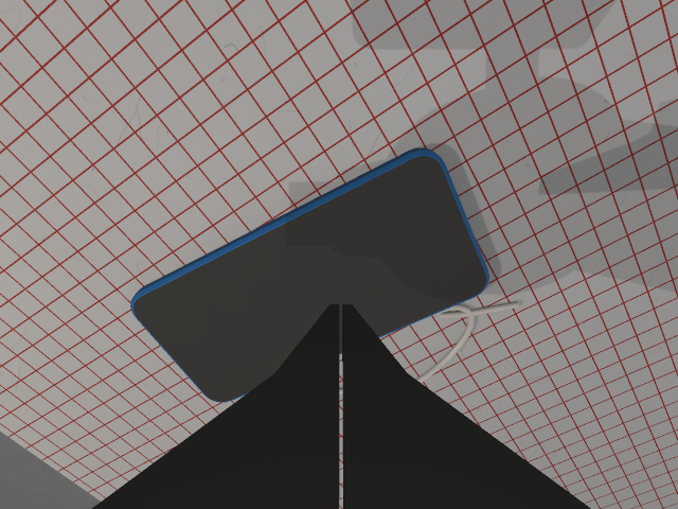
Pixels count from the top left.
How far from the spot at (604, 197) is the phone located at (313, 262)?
13.1 cm.
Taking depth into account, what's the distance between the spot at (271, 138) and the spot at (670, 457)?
30.2 cm.
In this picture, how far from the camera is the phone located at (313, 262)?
17.8 cm.
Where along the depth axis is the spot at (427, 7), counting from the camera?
14.4 cm.
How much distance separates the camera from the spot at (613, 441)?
24.2 cm.
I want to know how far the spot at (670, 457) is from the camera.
24.9 cm.
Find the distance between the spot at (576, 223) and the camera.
18.1 cm.
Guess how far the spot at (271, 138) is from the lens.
16.3 cm.
